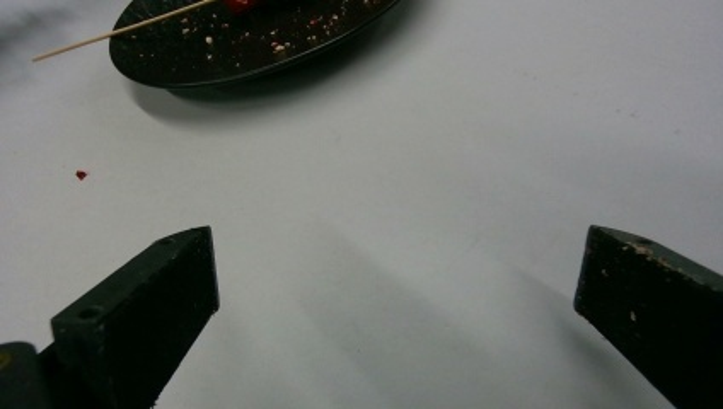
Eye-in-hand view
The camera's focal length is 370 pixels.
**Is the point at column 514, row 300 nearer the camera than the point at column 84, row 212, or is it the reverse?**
The point at column 514, row 300.

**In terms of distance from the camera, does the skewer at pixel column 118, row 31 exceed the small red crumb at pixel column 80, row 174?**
Yep.

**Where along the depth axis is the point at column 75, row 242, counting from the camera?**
16.5 centimeters.

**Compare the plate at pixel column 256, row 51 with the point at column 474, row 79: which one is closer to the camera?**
The point at column 474, row 79.

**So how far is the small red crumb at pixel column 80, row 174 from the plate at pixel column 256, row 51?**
11.4 centimeters.

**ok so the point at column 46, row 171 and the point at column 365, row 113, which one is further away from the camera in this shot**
The point at column 46, row 171.

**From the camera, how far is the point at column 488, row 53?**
18.0 centimeters.

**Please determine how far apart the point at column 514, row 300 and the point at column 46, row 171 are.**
24.4 centimeters.

